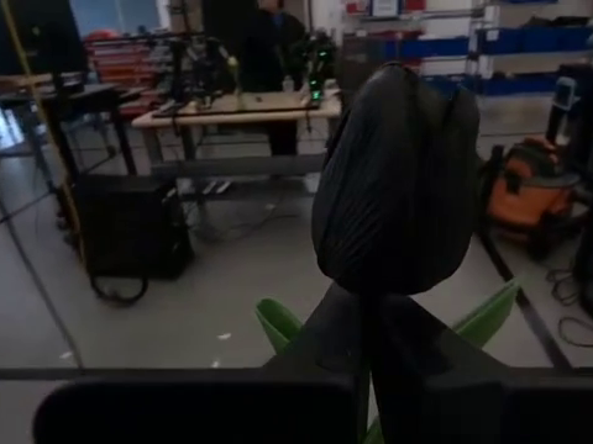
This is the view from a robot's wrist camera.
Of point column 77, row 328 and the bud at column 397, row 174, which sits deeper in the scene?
point column 77, row 328
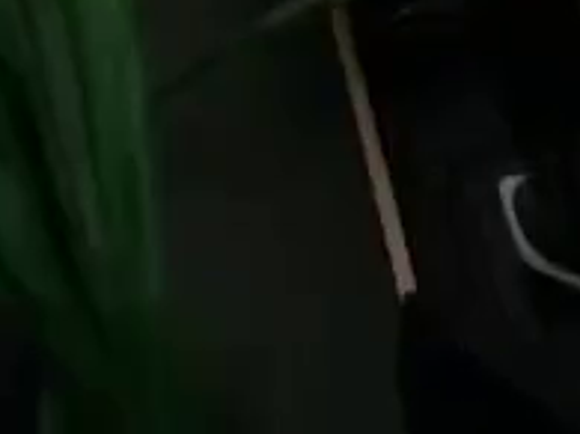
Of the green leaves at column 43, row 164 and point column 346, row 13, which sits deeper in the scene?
point column 346, row 13
